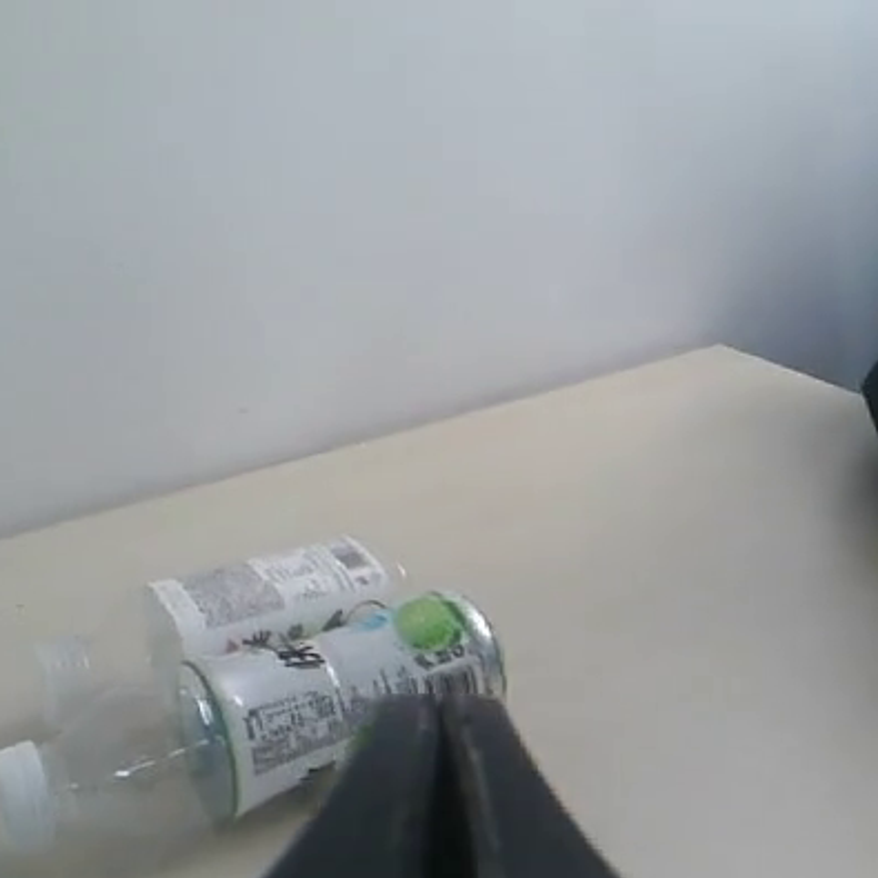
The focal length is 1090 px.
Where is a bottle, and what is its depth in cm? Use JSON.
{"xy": [292, 594], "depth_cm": 53.2}
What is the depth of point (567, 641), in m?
0.62
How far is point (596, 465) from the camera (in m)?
0.84
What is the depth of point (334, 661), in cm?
48.2
